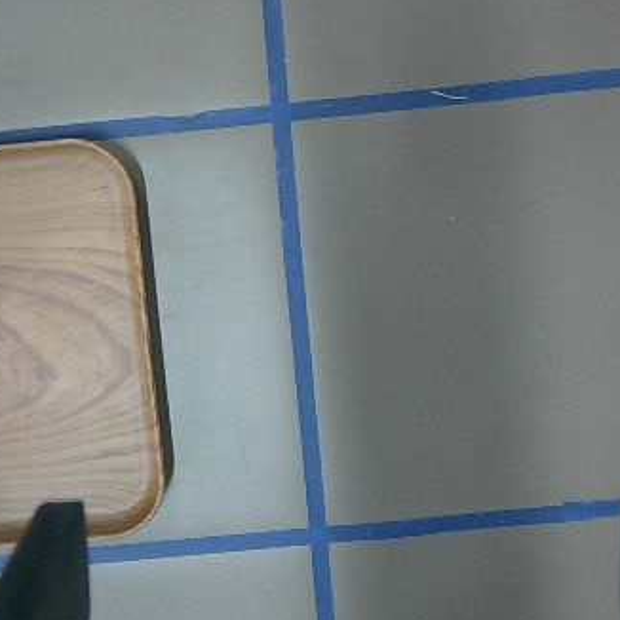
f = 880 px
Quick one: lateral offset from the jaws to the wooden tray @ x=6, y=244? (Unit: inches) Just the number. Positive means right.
-6.6

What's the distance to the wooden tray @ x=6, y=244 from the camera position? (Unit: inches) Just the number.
19.2

